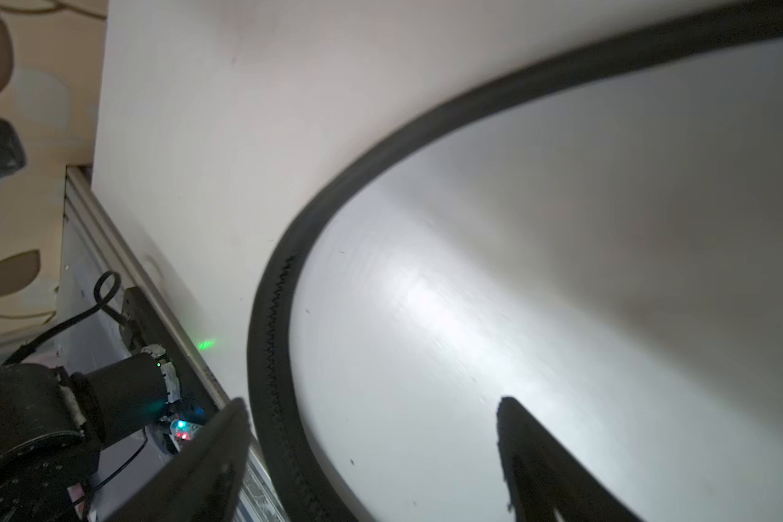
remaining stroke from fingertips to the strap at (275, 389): 9.1cm
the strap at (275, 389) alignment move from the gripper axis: Left by 6.6cm / down by 9.9cm
